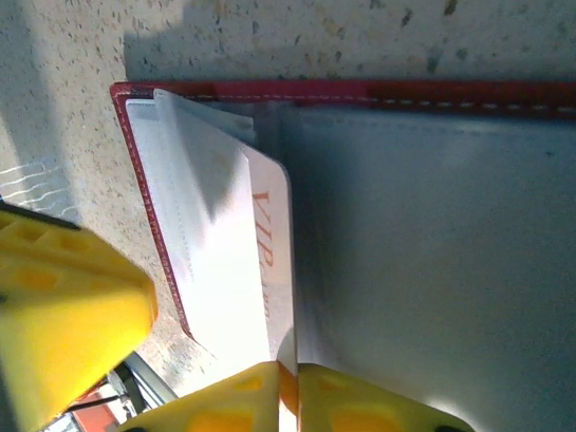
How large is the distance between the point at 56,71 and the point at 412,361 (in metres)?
0.185

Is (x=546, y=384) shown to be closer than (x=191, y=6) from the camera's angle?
Yes

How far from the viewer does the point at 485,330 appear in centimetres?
7.2

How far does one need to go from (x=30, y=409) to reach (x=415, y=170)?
99 millimetres

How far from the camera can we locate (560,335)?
62mm

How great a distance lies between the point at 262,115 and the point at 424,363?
0.064 meters

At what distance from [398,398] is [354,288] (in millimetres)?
27

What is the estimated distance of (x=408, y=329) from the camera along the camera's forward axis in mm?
85

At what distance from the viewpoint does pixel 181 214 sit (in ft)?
0.440

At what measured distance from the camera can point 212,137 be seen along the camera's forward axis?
9.8cm

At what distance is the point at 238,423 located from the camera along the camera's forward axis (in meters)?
0.069

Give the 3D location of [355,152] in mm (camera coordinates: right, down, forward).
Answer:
(12, -12, 77)

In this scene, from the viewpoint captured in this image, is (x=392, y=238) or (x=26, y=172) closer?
(x=392, y=238)

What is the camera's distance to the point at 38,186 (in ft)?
1.058

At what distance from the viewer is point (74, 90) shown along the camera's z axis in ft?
0.572

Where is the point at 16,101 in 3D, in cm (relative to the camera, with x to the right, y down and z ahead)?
(-17.3, -7.3, 26.1)

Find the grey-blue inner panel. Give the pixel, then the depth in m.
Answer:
(451, 269), 0.072 m

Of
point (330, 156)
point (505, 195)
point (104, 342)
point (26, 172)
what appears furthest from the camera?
point (26, 172)
